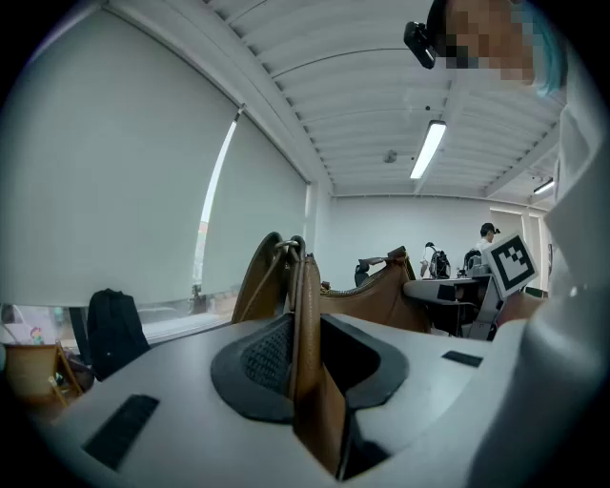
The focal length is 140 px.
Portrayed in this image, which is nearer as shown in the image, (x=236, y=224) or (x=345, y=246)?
(x=236, y=224)

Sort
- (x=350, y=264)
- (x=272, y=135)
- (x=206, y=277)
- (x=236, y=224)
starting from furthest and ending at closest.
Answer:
(x=350, y=264)
(x=272, y=135)
(x=236, y=224)
(x=206, y=277)

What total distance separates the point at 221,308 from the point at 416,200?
13.202 ft

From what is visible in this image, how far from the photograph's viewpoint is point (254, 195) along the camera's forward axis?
1415mm

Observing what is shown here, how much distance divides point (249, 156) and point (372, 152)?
1.946 meters

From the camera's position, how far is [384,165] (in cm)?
228.4

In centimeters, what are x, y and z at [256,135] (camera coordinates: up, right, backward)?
(119.7, -55.1, -137.1)

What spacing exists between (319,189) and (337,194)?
2.537 ft

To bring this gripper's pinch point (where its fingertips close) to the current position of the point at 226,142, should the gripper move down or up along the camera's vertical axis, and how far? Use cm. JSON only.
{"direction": "up", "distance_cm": 93.7}

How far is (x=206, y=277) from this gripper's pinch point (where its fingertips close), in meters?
1.152

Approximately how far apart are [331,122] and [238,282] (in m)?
2.243

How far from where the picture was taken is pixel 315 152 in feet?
7.270

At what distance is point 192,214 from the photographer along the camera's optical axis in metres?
0.857

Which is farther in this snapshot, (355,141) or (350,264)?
(350,264)

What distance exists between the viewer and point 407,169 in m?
2.224

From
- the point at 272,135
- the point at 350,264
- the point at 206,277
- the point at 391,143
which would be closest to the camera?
the point at 206,277

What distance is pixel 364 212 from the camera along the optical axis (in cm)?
309.1

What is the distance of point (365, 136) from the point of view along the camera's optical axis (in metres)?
1.742

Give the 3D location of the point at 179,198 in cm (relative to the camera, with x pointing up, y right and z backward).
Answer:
(28.5, -84.6, -76.4)

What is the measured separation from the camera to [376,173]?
2.599 metres

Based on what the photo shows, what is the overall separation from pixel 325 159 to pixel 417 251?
2628 mm

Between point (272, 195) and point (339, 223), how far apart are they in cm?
197.8

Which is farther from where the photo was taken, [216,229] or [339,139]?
[339,139]

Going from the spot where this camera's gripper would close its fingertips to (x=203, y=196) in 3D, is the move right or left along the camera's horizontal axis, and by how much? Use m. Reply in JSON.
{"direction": "left", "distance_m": 0.776}

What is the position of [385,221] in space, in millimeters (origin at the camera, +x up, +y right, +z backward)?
(425, 1759, -2895)

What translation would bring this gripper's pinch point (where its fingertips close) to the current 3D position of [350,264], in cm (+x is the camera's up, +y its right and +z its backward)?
(-46.2, 97.1, -291.5)

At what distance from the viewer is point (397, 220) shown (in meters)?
2.798
